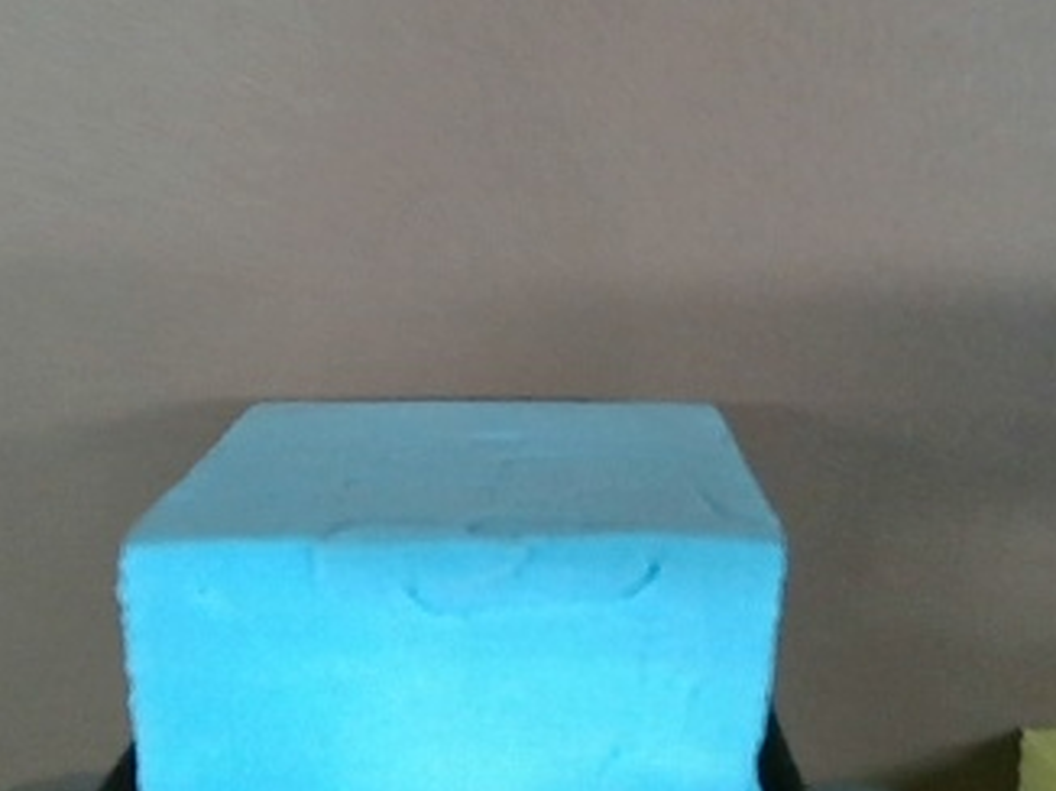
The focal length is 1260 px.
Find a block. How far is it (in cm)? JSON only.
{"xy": [451, 643], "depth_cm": 11.5}
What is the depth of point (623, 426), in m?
0.171
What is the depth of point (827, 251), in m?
0.185
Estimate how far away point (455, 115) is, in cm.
18.1
